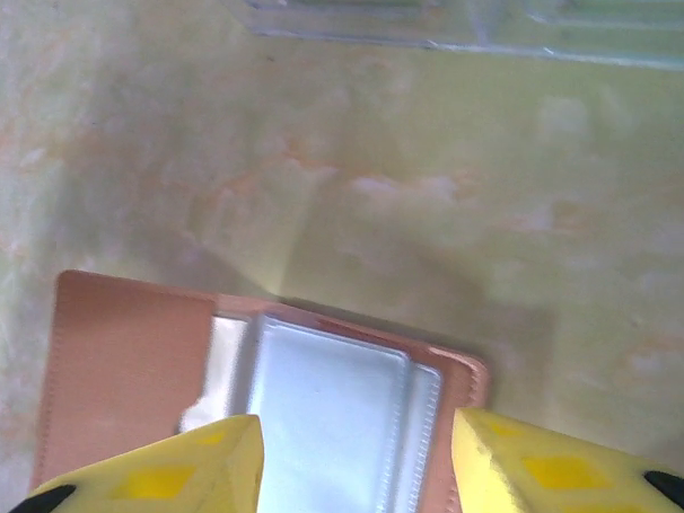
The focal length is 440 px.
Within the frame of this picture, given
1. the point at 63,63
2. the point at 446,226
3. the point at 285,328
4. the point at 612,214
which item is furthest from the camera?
the point at 63,63

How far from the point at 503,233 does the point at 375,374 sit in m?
0.06

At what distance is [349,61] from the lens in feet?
0.51

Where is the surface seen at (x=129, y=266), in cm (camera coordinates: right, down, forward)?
(-10.3, 0.5, 21.4)

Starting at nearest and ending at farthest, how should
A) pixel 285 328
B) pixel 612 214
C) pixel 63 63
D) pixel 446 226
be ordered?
1. pixel 612 214
2. pixel 446 226
3. pixel 285 328
4. pixel 63 63

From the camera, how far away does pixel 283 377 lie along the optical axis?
0.16m

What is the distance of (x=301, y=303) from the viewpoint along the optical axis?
0.16m

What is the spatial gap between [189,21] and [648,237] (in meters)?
0.20

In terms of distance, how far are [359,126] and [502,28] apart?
53mm

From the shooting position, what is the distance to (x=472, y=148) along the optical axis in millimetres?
131

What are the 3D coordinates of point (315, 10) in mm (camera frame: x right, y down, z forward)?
(-10, -92, 164)

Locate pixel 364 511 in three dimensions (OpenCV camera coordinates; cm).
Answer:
(0.7, 8.4, 14.2)

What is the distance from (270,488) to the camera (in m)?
0.16

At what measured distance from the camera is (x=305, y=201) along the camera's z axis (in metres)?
0.16

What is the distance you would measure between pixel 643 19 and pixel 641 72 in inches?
0.52

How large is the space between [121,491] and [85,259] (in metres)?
0.20

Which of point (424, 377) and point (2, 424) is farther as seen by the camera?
point (2, 424)

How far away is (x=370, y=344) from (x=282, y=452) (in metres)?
0.06

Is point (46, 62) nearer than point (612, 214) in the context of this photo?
No

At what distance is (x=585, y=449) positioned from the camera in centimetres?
7.0

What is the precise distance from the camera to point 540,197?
12.1 centimetres

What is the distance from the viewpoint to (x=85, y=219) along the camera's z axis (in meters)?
0.24

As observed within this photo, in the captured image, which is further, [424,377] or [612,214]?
[424,377]
